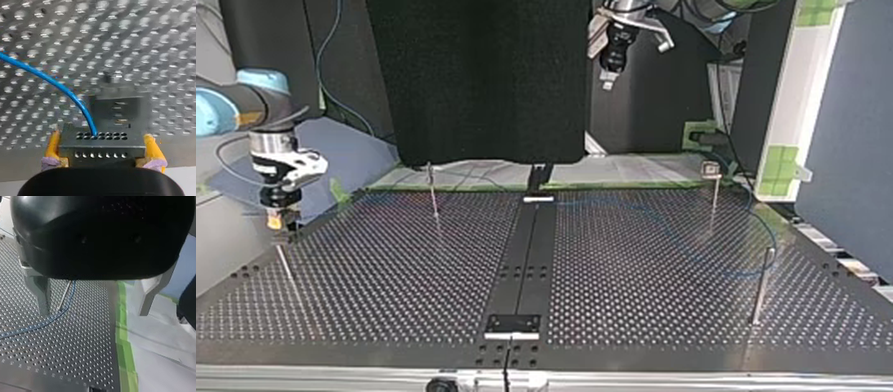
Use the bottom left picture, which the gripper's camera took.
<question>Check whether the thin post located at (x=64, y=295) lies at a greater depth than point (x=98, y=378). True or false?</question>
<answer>true</answer>
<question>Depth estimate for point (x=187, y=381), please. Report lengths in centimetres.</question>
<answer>It's roughly 76.0 centimetres from the lens.</answer>
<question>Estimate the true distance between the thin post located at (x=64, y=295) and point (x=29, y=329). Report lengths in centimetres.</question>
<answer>It comes to 15.4 centimetres.</answer>
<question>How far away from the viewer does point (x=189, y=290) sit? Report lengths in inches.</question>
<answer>Roughly 44.6 inches.</answer>
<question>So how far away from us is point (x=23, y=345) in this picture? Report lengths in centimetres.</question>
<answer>Estimated at 60.4 centimetres.</answer>
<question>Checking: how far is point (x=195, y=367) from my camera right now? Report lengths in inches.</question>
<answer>Approximately 33.1 inches.</answer>
